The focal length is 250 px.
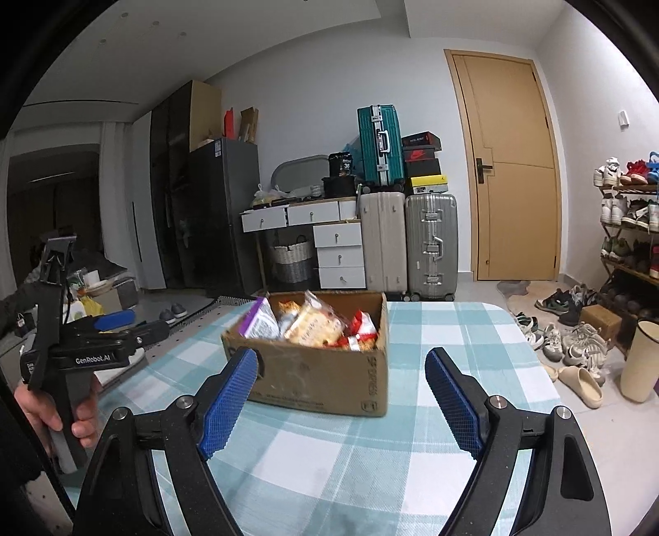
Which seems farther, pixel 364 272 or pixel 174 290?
pixel 174 290

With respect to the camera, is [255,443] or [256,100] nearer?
[255,443]

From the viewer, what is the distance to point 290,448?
25.0 cm

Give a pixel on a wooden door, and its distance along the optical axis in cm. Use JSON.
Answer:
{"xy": [509, 173], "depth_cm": 184.9}

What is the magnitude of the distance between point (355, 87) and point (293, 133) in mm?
788

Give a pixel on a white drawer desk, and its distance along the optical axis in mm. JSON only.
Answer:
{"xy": [325, 239], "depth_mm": 2021}

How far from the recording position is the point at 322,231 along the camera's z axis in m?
2.007

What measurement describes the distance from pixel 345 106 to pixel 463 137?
115.2cm

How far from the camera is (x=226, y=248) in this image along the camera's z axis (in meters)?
2.157

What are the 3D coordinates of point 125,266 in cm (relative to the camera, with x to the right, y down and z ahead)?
(-298.9, -26.1, 253.7)

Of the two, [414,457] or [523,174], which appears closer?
[414,457]

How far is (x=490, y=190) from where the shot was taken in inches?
76.91

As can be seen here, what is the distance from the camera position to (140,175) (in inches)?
90.62

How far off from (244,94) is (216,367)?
3077 millimetres

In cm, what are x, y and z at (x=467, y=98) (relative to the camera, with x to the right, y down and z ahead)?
(120.6, -179.2, 170.8)

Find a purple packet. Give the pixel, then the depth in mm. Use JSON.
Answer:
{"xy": [260, 320], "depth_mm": 327}

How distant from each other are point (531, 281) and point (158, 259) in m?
4.272

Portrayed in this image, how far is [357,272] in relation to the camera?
2038 mm

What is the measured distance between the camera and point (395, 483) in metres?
0.195

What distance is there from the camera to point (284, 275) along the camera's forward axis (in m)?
2.178

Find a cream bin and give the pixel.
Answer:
(641, 363)
